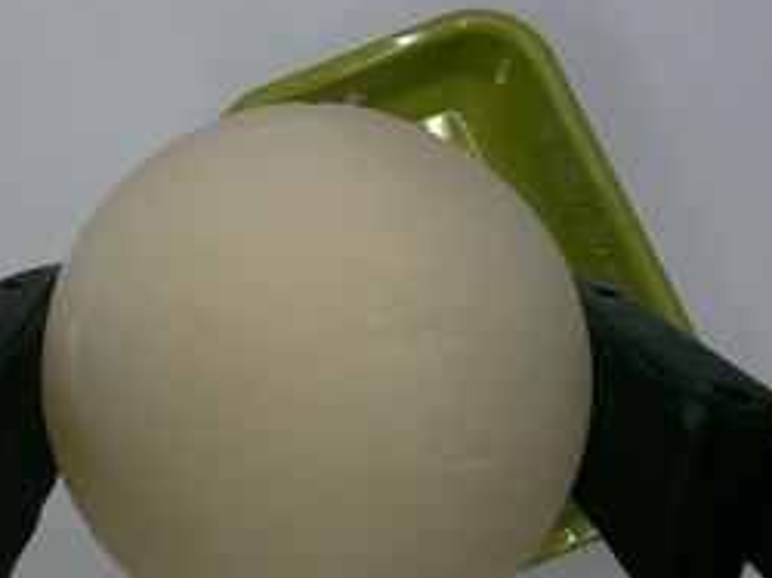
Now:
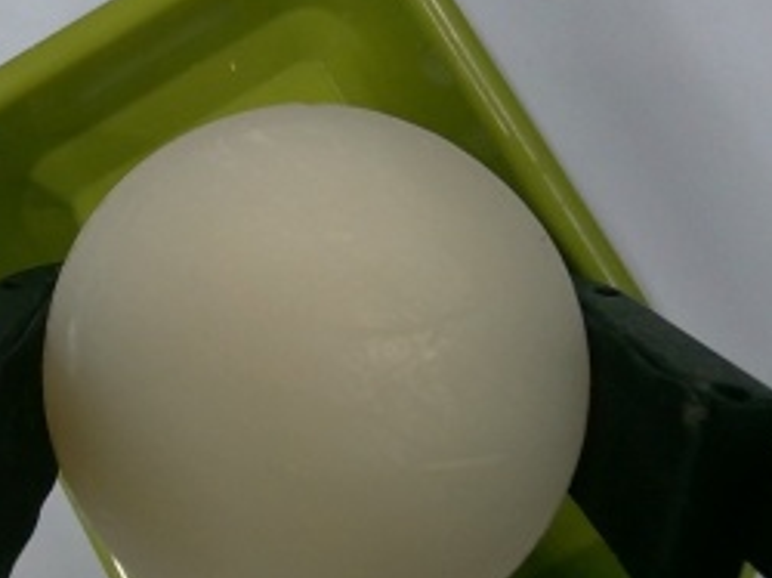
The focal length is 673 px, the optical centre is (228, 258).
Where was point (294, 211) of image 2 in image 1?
moved
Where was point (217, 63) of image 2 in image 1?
[394, 102]
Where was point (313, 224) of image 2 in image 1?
moved
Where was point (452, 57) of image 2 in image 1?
[562, 119]
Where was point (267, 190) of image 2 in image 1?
moved
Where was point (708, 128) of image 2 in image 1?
[717, 198]
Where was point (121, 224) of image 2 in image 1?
moved
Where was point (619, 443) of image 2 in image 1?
on the gripper
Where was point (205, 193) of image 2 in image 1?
moved
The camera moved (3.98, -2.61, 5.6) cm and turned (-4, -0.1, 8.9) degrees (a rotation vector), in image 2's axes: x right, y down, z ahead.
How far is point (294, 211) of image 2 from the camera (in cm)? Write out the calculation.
Match in image 1: it moved, so can't triangulate
Estimated depth ≈ 7.0 cm
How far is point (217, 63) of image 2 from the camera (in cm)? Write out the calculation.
Match in image 1: (394, 102)
Lens distortion: small
Corrected for the turn = (394, 102) rotated by (4, 0.1, -8.9) degrees = (368, 27)
Disparity in x = 368 − 217 = 151 px
Pixels from centre = 368 − 228 = 140 px
Depth = (focal length × move right − pixels from centre × move ahead) ÷ disparity = (673 × 3.98 − 140 × 5.6) ÷ 151 = (2678.54 − 784) ÷ 151 = 1894.54 ÷ 151 = 12.5 cm
